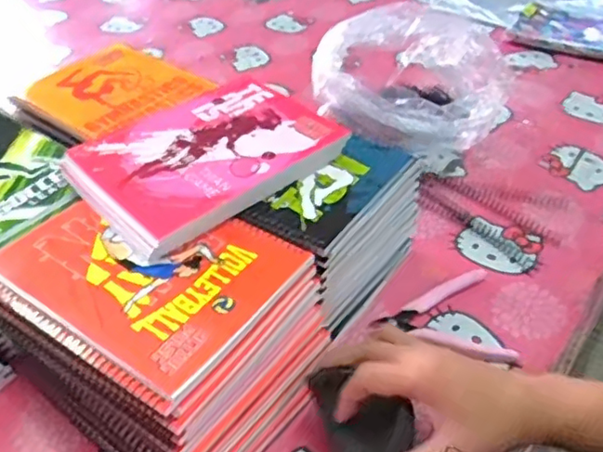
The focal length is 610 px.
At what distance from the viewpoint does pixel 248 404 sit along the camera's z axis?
0.419 metres

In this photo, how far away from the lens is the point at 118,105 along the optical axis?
0.624 metres

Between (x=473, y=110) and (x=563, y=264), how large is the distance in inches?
7.37

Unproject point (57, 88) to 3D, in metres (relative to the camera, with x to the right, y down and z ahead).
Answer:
(-0.265, -0.150, 0.655)

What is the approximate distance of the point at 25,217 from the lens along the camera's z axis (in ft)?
1.642

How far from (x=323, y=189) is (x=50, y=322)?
0.758ft

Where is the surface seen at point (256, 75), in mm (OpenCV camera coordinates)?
(-67, -226, 902)

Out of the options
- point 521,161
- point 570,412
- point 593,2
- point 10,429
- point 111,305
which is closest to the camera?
point 570,412

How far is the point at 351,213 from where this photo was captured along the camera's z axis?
1.598 ft

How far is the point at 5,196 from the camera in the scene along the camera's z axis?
519 mm

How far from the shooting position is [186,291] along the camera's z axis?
431mm

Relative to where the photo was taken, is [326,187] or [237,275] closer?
[237,275]

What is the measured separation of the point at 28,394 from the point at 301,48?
2.170 ft

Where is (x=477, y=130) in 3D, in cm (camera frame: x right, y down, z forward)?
(19.9, -10.9, 68.3)

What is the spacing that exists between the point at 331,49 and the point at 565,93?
14.57 inches

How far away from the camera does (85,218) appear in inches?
19.40

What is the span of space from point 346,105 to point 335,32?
8.7cm

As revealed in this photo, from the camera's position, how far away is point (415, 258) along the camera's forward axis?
60.4cm

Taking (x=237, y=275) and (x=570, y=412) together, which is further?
(x=237, y=275)

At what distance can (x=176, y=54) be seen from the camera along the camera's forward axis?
975mm

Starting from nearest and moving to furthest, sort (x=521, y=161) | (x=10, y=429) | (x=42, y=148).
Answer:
(x=10, y=429), (x=42, y=148), (x=521, y=161)

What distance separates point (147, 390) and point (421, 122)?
0.429 meters

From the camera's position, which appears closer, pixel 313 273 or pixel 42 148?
pixel 313 273
